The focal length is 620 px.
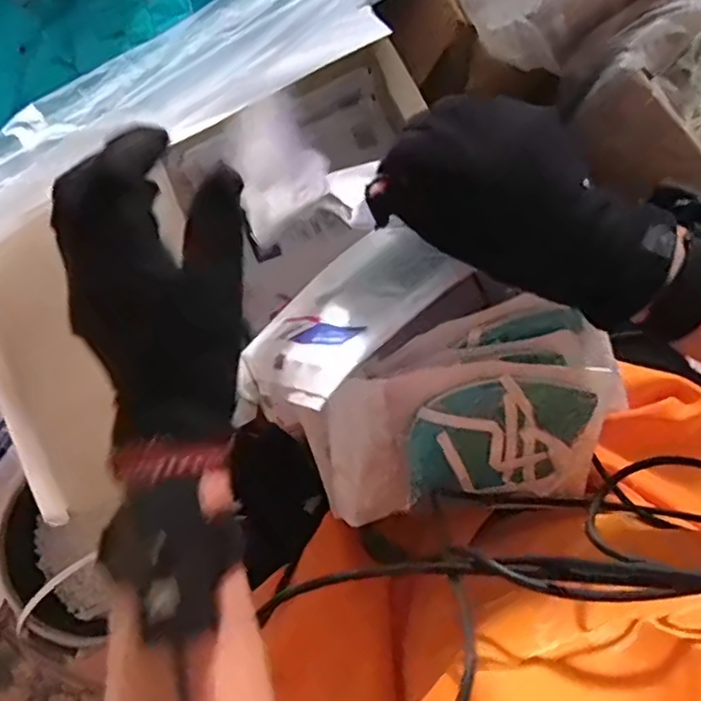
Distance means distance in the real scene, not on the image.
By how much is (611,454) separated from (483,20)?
1.195ft

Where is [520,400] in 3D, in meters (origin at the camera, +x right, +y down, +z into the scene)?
(0.108, 0.032, 0.395)

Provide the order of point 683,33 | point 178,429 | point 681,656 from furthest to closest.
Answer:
point 683,33 → point 178,429 → point 681,656

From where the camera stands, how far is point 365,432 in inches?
15.55

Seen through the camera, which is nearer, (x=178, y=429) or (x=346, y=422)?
(x=178, y=429)

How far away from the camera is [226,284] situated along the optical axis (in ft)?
1.061

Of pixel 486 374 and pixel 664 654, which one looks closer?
pixel 664 654

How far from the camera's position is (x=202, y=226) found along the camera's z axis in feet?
1.036

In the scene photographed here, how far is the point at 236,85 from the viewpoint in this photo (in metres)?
0.411

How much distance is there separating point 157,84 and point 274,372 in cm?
22.3

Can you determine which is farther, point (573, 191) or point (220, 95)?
point (220, 95)

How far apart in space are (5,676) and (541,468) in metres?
0.926

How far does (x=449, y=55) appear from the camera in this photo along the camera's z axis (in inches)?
23.15

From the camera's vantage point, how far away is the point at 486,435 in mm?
404

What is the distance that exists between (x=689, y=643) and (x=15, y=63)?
623 mm

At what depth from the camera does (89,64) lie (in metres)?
0.513

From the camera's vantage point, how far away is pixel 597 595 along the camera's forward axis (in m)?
0.269

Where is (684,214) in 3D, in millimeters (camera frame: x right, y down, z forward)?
(182, -74, 337)

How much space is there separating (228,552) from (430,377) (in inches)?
6.28

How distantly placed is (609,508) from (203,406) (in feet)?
0.933

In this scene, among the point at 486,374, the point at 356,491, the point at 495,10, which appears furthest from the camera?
the point at 495,10

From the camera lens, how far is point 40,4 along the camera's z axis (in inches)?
20.62

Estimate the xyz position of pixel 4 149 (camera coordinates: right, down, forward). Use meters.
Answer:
(-0.251, -0.146, 0.450)
